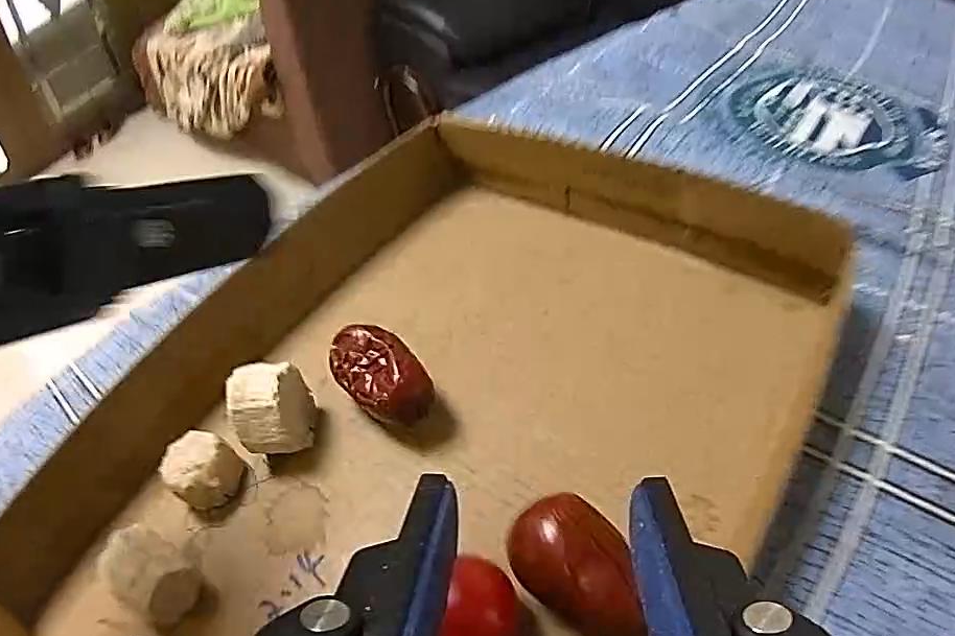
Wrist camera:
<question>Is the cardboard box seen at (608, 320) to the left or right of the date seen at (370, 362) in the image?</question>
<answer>right</answer>
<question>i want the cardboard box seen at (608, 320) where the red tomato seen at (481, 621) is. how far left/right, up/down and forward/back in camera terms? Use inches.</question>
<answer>left by 1.6 in / down by 2.9 in / back by 3.8 in</answer>
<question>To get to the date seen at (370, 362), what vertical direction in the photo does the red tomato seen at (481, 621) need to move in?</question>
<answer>up</answer>
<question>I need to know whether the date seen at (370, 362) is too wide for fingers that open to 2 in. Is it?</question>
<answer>nope</answer>
